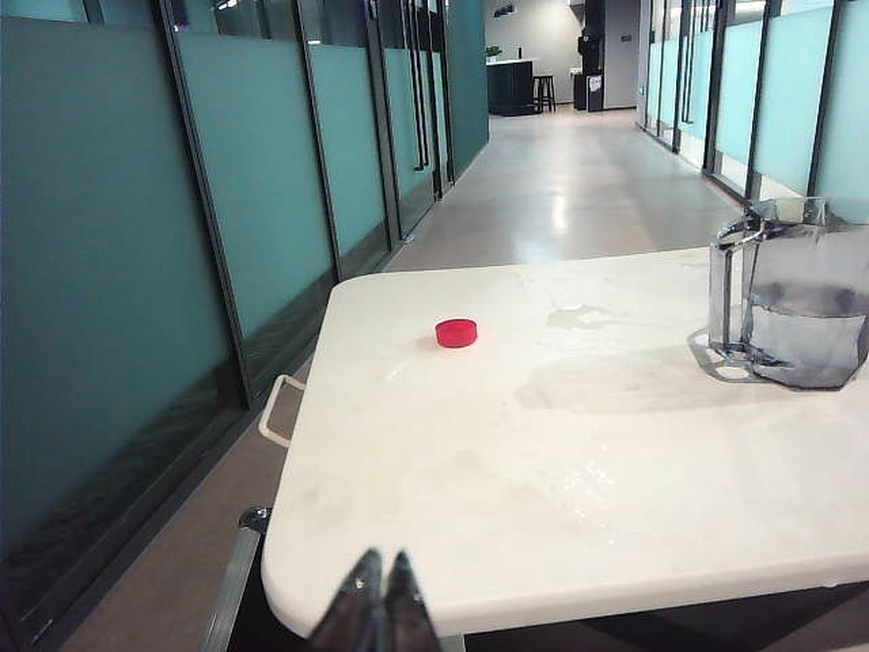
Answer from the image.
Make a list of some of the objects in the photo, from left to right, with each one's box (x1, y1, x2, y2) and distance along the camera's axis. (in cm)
- red bottle cap: [436, 318, 478, 348], 47.8 cm
- clear glass pitcher: [709, 198, 869, 390], 35.7 cm

